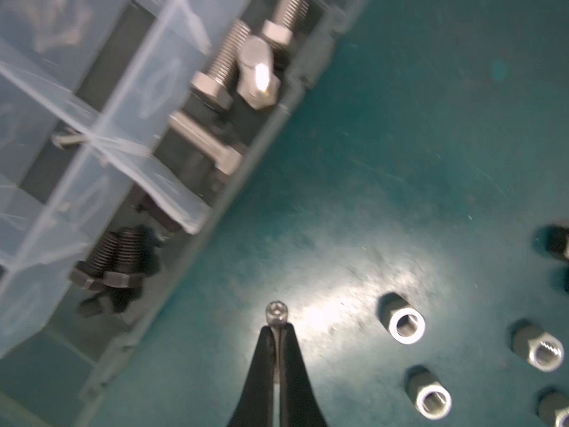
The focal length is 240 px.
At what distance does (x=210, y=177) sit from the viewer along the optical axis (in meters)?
0.158

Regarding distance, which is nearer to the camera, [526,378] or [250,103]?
[250,103]

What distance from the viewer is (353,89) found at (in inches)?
6.30

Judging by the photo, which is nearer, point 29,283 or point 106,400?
point 29,283

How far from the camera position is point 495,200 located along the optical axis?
0.565 feet

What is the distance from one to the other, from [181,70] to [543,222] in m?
0.254

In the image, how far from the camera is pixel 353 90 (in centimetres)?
16.0

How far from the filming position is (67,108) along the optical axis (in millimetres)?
111

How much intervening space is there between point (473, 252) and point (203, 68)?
8.46 inches

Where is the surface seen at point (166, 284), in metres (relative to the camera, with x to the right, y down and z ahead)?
(-0.083, 0.046, 0.164)

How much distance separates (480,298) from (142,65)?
0.247m

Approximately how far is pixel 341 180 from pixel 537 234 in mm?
142

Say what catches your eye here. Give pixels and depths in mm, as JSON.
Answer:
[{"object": "thin silver screw", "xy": [276, 312], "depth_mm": 94}, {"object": "organizer box", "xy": [46, 185], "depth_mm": 154}]

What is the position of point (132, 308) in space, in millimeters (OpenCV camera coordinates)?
(-110, 63, 168)

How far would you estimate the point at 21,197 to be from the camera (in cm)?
14.6

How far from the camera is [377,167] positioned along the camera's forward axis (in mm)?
166

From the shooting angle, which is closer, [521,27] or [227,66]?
[227,66]

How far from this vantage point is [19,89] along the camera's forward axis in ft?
0.389
